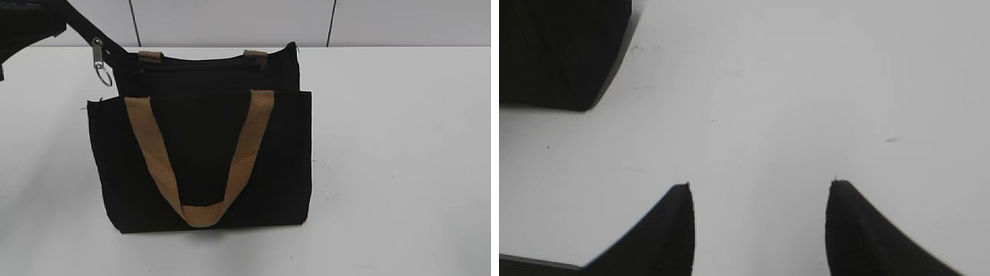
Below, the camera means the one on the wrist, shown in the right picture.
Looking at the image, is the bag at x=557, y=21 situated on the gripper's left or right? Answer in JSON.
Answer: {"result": "left"}
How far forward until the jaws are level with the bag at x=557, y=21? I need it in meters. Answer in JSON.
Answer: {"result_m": 0.248}
